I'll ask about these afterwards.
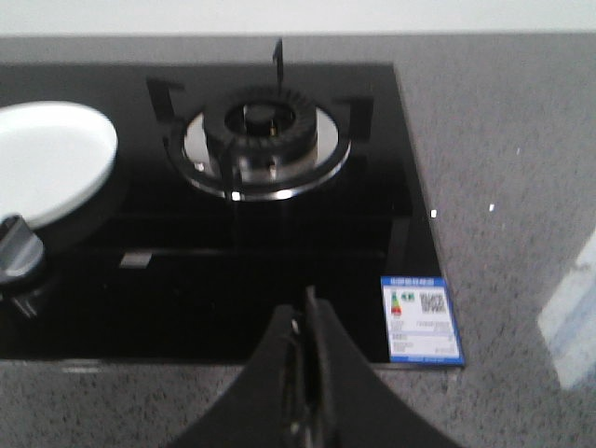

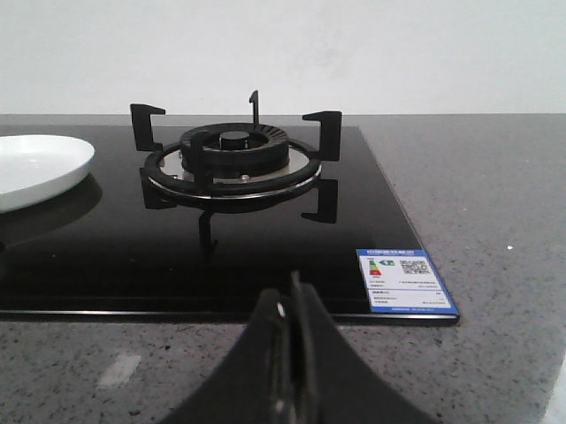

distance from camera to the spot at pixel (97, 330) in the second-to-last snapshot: 0.318 m.
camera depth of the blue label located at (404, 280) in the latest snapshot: 0.266 m.
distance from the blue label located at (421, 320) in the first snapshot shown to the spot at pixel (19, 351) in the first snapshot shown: 0.271 m.
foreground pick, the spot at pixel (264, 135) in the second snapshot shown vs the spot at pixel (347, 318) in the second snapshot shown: The spot at pixel (347, 318) in the second snapshot shown.
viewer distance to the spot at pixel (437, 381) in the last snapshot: 0.205 m.
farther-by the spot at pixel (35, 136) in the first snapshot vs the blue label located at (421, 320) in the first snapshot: 0.150 m.
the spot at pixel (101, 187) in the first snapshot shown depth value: 0.416 m.
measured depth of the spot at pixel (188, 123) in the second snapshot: 0.653 m.
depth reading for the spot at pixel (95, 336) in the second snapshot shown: 0.233 m.
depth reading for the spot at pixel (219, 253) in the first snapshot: 0.361 m.
